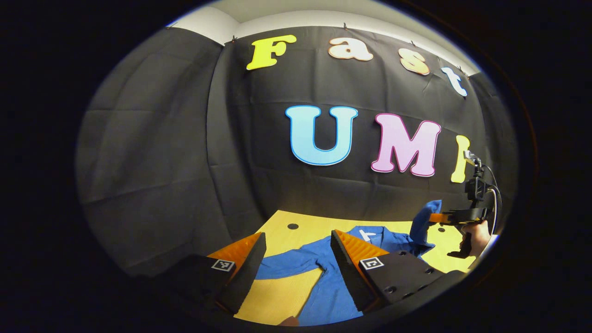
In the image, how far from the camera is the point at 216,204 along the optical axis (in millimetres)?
778

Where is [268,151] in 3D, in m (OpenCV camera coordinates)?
(-0.140, -0.110, 0.752)

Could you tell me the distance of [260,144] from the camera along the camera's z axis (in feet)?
2.462

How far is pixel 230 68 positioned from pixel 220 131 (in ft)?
1.554

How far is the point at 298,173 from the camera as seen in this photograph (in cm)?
74.9

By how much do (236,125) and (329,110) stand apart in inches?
19.92

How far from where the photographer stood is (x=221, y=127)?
2.406ft

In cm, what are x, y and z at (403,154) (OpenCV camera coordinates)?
(50.8, -8.8, 56.0)

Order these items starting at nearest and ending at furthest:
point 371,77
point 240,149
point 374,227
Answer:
point 371,77, point 374,227, point 240,149

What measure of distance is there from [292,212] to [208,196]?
1.661 feet

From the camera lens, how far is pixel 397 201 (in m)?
0.642

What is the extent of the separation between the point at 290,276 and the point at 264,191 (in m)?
0.574

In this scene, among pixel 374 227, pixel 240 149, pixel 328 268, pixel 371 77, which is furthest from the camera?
pixel 240 149

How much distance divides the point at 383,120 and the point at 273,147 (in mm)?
560

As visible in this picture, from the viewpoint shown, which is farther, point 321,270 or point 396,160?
point 396,160

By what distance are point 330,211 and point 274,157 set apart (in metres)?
0.449

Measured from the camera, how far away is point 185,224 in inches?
22.68

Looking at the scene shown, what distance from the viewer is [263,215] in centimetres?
93.7

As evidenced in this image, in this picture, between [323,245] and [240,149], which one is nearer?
[323,245]

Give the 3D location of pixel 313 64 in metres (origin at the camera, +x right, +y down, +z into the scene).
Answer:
(0.090, -0.603, 0.555)

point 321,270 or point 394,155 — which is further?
point 394,155

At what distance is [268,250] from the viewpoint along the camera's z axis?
50.2cm

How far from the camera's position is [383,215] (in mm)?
688
